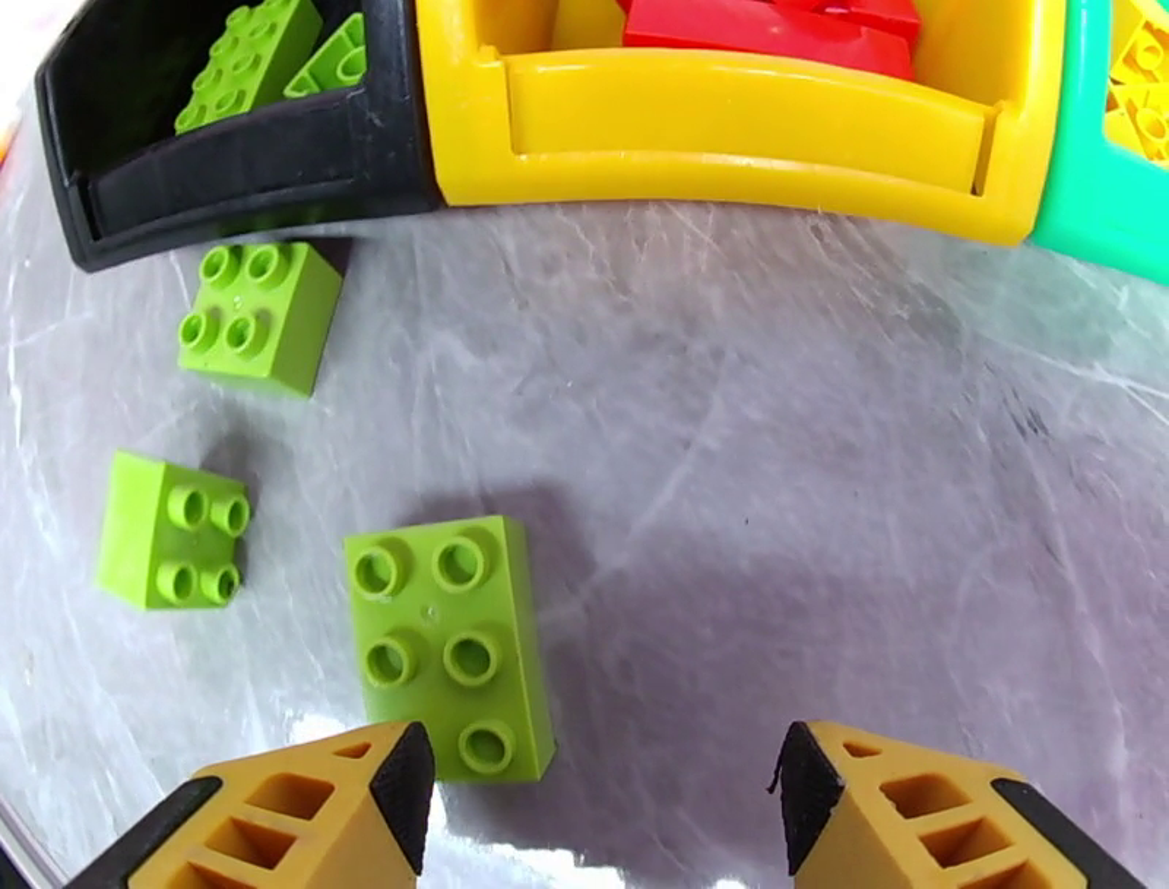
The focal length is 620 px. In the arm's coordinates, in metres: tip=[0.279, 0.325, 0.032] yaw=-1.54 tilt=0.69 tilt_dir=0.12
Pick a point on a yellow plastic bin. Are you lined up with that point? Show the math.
Yellow plastic bin: at (731, 103)
Spot straight below the gripper: (622, 721)
Offset right in the image ≈ 0.023 m
Offset up in the image ≈ 0.106 m
Image right, in the arm's axes = (cos(yaw), sin(yaw)) = (cos(-1.54), sin(-1.54)) = (0.031, -1.000)
Image up, in the arm's axes = (-sin(yaw), cos(yaw)) = (1.000, 0.031)
Move = offset right × image right + offset up × image up = 0.023 × (0.031, -1.000) + 0.106 × (1.000, 0.031) = (0.107, -0.020) m
New position = tip + move = (0.279, 0.325) + (0.107, -0.020) = (0.386, 0.305) m
Distance to move = √(0.107² + (-0.020)²) = 0.109 m
Lined up (within 0.02 m)? 0.109 ≥ 0.02, so no
